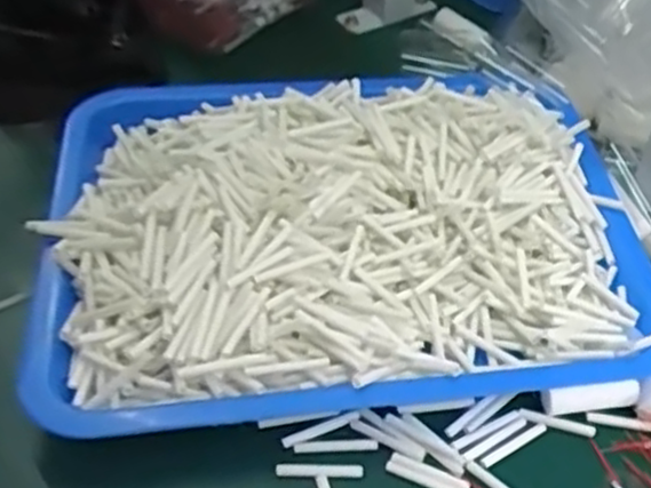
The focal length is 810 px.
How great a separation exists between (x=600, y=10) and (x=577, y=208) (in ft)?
0.47

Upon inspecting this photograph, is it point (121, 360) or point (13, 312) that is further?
point (13, 312)

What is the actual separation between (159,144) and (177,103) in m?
0.04

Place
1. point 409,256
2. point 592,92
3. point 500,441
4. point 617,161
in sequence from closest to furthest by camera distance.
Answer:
point 500,441
point 409,256
point 617,161
point 592,92

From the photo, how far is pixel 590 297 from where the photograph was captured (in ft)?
1.44

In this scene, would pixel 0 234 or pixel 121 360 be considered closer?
pixel 121 360

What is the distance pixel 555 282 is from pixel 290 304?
0.494ft

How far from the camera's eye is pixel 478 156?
48.3 centimetres

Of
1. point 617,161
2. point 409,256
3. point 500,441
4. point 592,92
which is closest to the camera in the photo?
point 500,441

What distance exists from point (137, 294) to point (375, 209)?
13.9 centimetres

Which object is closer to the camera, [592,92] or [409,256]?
[409,256]

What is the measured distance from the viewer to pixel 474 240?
0.46 metres

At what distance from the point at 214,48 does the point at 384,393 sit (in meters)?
0.33

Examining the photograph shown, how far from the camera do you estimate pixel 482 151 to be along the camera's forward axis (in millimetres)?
482

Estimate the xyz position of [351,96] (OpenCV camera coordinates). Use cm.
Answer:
(1.8, -9.2, 50.9)

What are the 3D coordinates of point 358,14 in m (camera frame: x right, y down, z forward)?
(0.028, -0.183, 0.646)

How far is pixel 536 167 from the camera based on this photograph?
48.2 cm

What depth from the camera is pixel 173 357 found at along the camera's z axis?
38.8 centimetres

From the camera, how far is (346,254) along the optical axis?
0.44 meters

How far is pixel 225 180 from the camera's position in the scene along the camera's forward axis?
0.43 metres

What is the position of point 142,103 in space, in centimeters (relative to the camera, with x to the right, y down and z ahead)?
(-10.9, -8.6, 51.9)

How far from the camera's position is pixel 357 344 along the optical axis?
39.9cm

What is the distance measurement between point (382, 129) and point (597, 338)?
176 millimetres
